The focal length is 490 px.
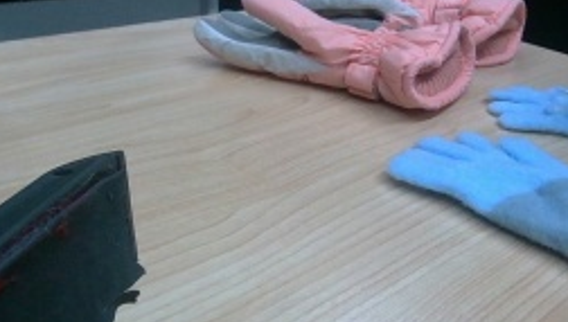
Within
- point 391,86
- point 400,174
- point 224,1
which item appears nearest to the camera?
point 400,174

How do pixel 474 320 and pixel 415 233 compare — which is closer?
pixel 474 320

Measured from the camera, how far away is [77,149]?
10.96 inches

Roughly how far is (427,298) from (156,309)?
0.319ft

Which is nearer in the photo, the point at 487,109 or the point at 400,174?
the point at 400,174

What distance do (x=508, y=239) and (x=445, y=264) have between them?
36 millimetres

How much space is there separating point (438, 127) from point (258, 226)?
14.7 cm

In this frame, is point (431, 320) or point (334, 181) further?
point (334, 181)

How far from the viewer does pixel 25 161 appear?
10.57 inches

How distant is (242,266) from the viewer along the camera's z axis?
0.195 m

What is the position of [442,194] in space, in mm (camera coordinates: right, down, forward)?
(79, 17, 237)

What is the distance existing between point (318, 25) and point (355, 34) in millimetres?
26

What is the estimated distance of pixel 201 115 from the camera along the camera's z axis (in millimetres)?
318

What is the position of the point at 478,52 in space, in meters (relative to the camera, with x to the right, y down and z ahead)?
(0.166, -0.092, 0.402)

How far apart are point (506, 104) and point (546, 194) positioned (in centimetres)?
13.0

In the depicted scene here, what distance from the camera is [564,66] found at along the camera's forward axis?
1.355 ft

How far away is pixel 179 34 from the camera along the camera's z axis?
47.8 cm

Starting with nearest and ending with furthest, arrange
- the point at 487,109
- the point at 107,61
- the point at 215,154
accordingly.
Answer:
the point at 215,154, the point at 487,109, the point at 107,61

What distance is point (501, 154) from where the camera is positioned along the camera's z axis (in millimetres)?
253

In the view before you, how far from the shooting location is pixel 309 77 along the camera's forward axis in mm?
353

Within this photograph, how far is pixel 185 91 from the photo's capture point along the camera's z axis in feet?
1.157

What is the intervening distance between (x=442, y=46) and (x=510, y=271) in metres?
0.174

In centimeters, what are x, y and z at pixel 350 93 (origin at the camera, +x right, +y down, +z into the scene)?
(4.9, -4.9, 35.1)
